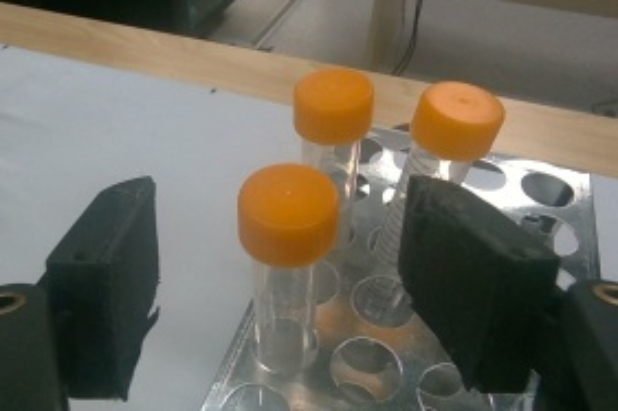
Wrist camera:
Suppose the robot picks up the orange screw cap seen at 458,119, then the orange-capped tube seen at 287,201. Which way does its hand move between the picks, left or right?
Left
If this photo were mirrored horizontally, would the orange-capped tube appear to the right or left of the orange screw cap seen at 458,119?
Right
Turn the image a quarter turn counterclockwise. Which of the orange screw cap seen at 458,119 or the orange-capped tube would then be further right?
The orange-capped tube
